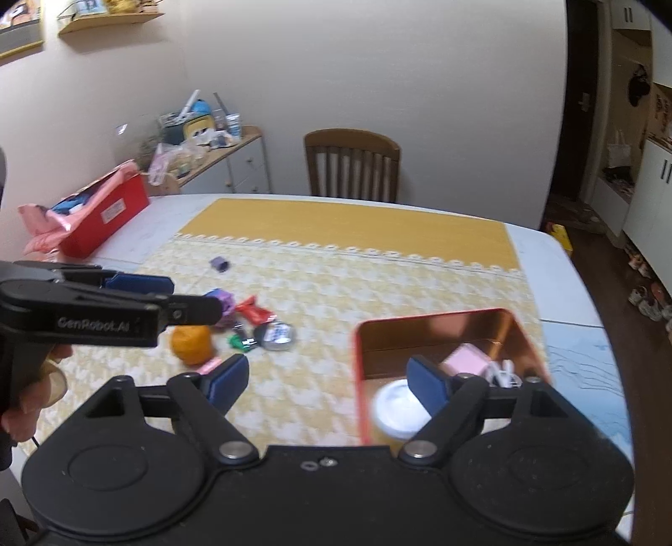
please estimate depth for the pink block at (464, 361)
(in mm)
Around 320 mm.
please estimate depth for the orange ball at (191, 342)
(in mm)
Around 328 mm.
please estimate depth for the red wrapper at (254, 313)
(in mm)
Around 400 mm.
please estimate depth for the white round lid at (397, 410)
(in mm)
Around 183 mm.
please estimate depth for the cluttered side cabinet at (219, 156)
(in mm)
Around 1004 mm.
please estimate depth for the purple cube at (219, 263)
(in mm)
Around 495 mm.
